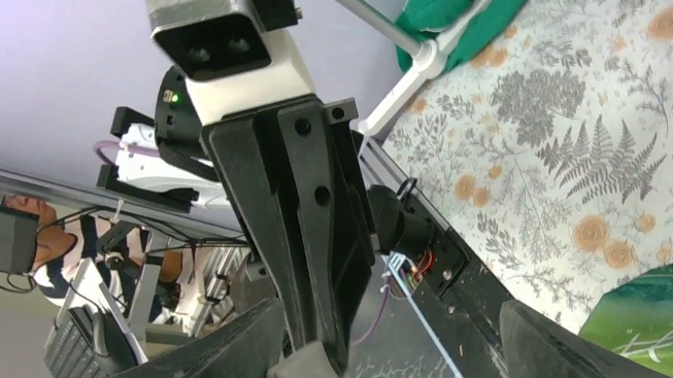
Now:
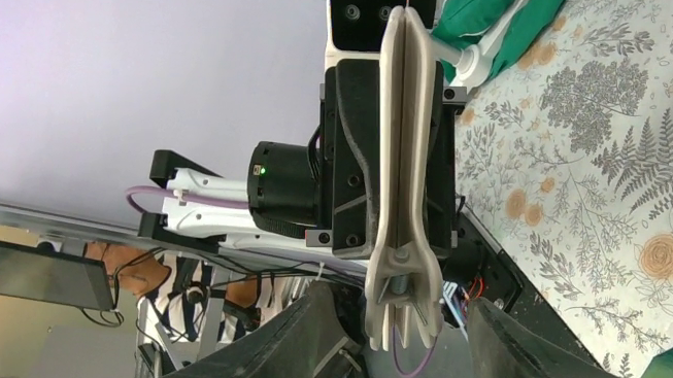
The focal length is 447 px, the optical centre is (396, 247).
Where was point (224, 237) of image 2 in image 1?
[194, 194]
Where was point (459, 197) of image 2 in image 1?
[410, 180]
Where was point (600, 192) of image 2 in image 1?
[542, 180]
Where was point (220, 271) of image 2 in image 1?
[157, 237]
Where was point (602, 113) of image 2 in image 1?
[546, 114]
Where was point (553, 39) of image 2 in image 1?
[505, 45]
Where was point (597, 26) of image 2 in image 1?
[544, 39]
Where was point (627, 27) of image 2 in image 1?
[570, 44]
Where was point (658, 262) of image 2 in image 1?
[587, 238]
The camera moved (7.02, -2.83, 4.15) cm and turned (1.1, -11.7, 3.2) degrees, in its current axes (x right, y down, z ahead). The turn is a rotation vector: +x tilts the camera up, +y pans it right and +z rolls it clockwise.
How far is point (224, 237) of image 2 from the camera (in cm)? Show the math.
In image 1: (194, 194)
Lens distortion: small
Corrected for the turn = (194, 194) rotated by (-1.1, 11.7, -3.2) degrees = (294, 214)
Parallax in x = 294 - 224 = 70 px
Pixels from centre = 294 - 396 = -102 px
Depth = (focal length × move right - pixels from centre × move ahead) / parallax = (447 × 7.02 - (-102) × 4.15) / 70 = (3137.94 - (-423.3)) / 70 = 3561.24 / 70 = 50.9 cm
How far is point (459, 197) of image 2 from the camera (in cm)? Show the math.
In image 1: (410, 180)
Lens distortion: small
Corrected for the turn = (410, 180) rotated by (-1.1, 11.7, -3.2) degrees = (499, 184)
Parallax in x = 499 - 459 = 40 px
Pixels from centre = 499 - 396 = 103 px
Depth = (focal length × move right - pixels from centre × move ahead) / parallax = (447 × 7.02 - 103 × 4.15) / 40 = (3137.94 - 427.45) / 40 = 2710.49 / 40 = 67.8 cm
